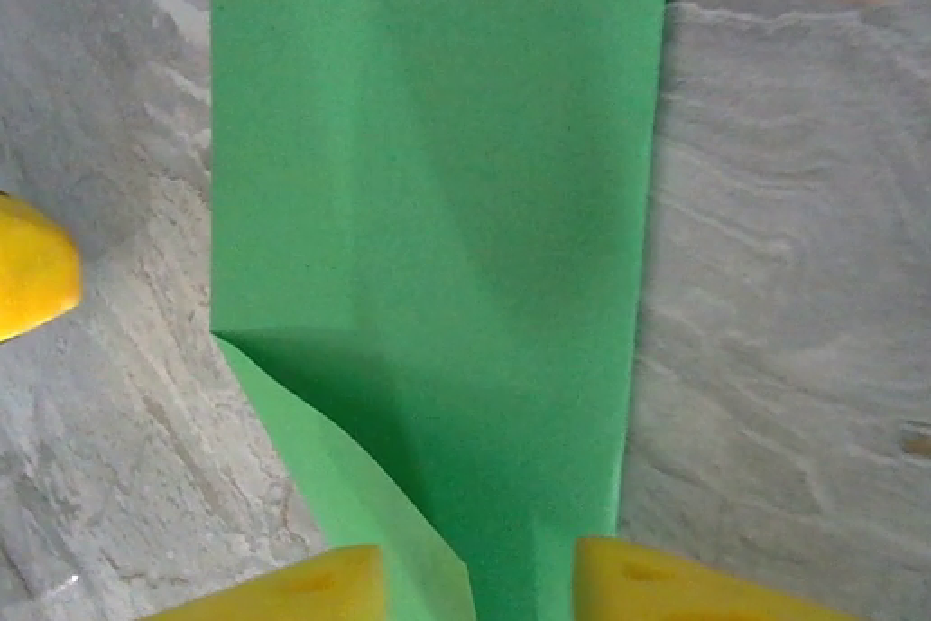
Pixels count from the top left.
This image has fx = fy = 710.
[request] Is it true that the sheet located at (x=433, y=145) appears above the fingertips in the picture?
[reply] yes
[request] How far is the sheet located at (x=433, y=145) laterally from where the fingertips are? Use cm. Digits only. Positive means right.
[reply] -0.7
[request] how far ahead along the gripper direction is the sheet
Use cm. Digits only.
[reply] 4.8
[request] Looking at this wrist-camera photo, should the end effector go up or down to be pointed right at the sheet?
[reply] up
